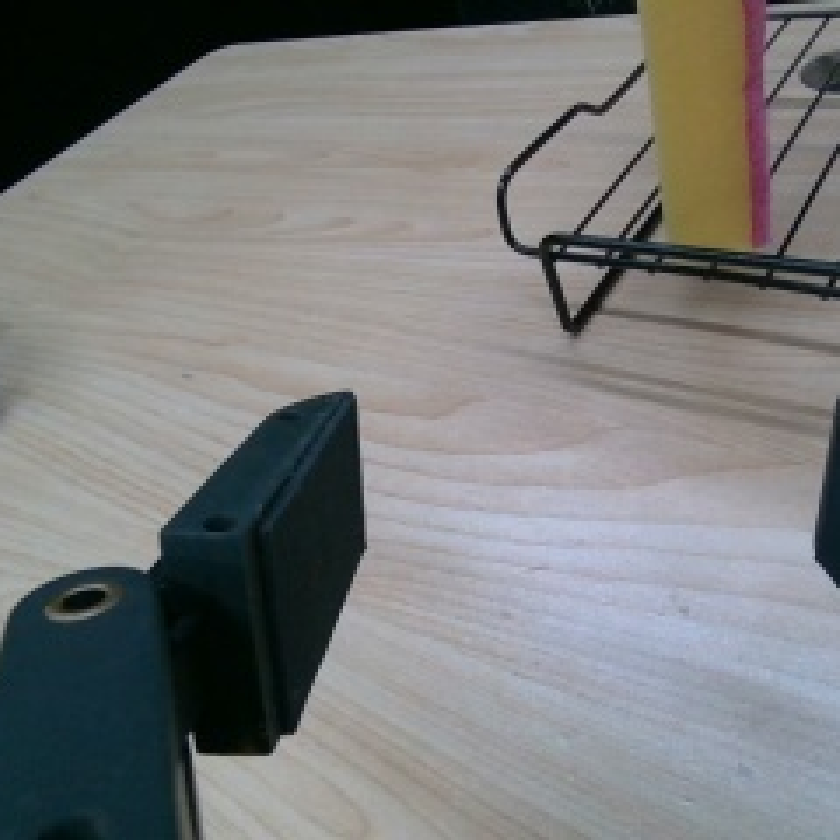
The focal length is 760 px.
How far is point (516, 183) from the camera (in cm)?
36.9
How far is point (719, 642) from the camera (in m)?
0.187
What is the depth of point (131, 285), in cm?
39.8
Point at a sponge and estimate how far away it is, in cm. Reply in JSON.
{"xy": [705, 194], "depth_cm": 21.4}
